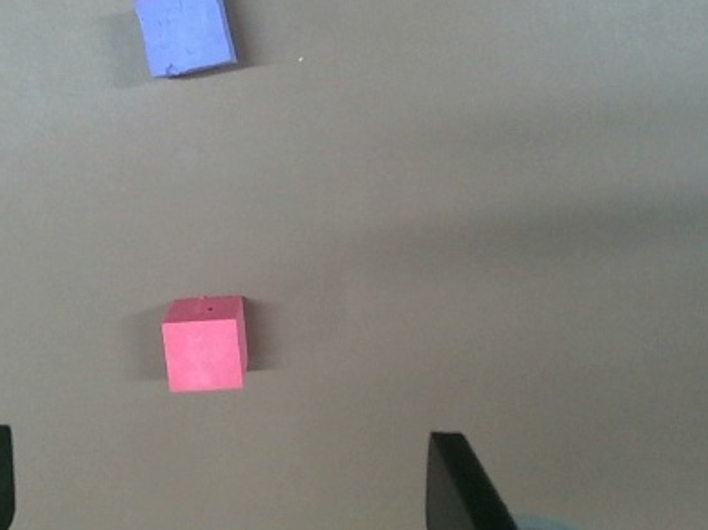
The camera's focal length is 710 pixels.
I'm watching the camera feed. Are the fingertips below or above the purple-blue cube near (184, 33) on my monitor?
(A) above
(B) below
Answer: B
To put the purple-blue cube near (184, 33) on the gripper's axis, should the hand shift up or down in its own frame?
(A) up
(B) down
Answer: A
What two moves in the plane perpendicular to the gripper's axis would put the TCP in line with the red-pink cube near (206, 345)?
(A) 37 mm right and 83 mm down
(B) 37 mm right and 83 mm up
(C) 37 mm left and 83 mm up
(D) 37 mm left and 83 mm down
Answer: D
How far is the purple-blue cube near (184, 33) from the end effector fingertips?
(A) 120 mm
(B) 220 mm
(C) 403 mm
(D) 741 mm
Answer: C
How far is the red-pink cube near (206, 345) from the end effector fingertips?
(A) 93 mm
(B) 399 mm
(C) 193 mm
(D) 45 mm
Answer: B
